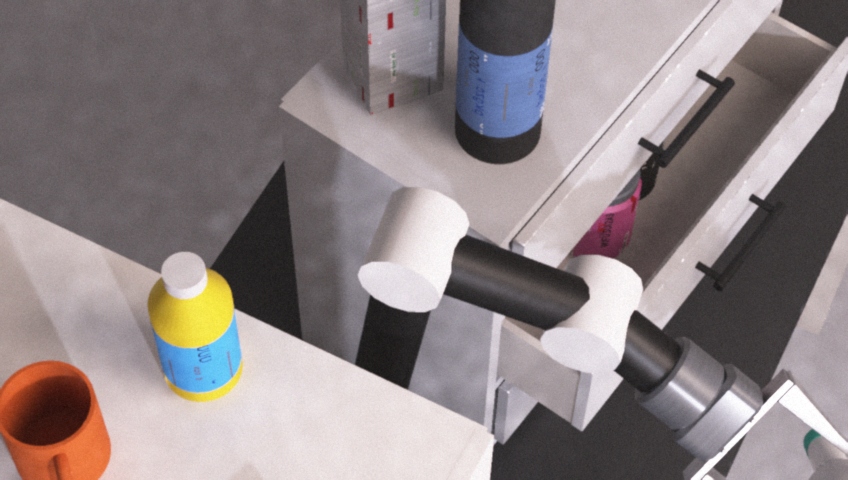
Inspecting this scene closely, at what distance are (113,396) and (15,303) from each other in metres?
0.11

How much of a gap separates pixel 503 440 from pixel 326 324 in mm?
221

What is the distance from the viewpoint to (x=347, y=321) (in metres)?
1.79

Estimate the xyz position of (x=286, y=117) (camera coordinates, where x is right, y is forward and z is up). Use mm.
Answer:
(-122, 1550, 109)

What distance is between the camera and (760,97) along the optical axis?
1.89 metres

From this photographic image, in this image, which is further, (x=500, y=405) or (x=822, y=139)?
(x=822, y=139)

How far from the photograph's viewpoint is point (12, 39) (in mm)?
3234

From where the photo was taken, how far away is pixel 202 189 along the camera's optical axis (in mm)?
3058

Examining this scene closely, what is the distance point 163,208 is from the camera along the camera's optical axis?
3036 mm

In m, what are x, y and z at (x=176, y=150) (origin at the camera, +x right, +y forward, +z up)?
(-0.440, 3.103, 0.159)

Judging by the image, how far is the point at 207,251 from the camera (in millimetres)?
2990

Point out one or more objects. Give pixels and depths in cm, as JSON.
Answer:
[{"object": "bottle", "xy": [195, 329], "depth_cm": 120.6}]

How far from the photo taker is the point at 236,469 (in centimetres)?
126.1

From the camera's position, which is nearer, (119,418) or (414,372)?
(119,418)

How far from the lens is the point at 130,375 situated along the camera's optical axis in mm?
1301

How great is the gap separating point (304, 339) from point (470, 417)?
23.4 centimetres

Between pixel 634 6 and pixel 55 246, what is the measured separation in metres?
0.58

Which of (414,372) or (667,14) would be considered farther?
(414,372)
